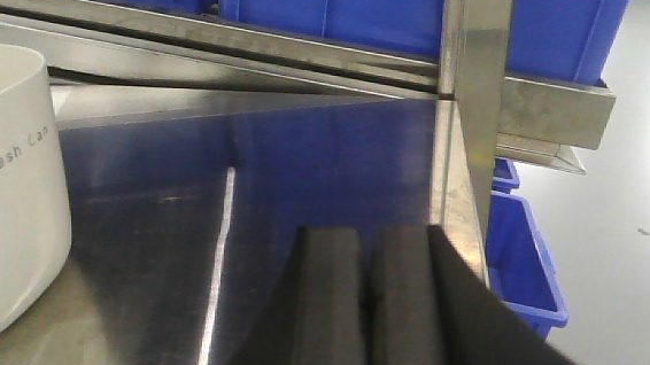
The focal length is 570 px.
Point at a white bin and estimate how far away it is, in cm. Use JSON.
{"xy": [25, 201], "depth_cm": 26.8}
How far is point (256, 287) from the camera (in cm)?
30.8
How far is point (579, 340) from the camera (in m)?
1.406
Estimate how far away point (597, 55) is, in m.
0.608
